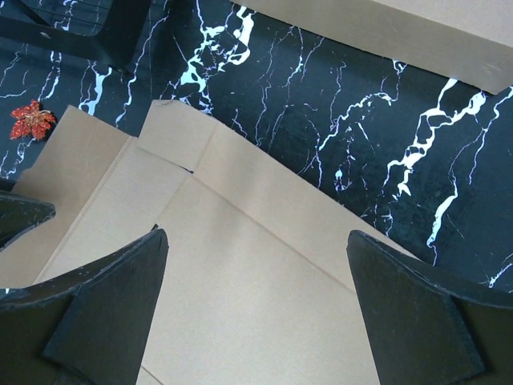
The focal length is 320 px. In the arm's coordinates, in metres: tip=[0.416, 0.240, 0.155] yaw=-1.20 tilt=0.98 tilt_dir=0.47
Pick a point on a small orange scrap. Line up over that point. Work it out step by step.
Small orange scrap: at (34, 120)
Where the gripper would land: (282, 232)
Gap right in the image ≈ -0.259 m
Gap up in the image ≈ 0.119 m
Image right, in the arm's axes = (cos(yaw), sin(yaw)) = (cos(-1.20), sin(-1.20)) = (0.362, -0.932)
Image up, in the arm's axes = (-sin(yaw), cos(yaw)) = (0.932, 0.362)
Move = gap right × image right + gap up × image up = -0.259 × (0.362, -0.932) + 0.119 × (0.932, 0.362) = (0.017, 0.284) m
New position = tip + move = (0.416, 0.240) + (0.017, 0.284) = (0.433, 0.524) m
Length of the move = √(0.017² + 0.284²) = 0.285 m
Lined up before moving (within 0.02 m)? 0.285 ≥ 0.02, so no
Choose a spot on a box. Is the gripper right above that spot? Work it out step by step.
Box: at (457, 39)
Where the gripper would land: (282, 232)
Gap right in the image ≈ 0.134 m
Gap up in the image ≈ 0.138 m
Image right, in the arm's axes = (cos(yaw), sin(yaw)) = (cos(-1.20), sin(-1.20)) = (0.362, -0.932)
Image up, in the arm's axes = (-sin(yaw), cos(yaw)) = (0.932, 0.362)
Move = gap right × image right + gap up × image up = 0.134 × (0.362, -0.932) + 0.138 × (0.932, 0.362) = (0.177, -0.075) m
New position = tip + move = (0.416, 0.240) + (0.177, -0.075) = (0.593, 0.165) m
Length of the move = √(0.177² + (-0.075)²) = 0.192 m
Lined up (within 0.02 m)? 0.192 ≥ 0.02, so no
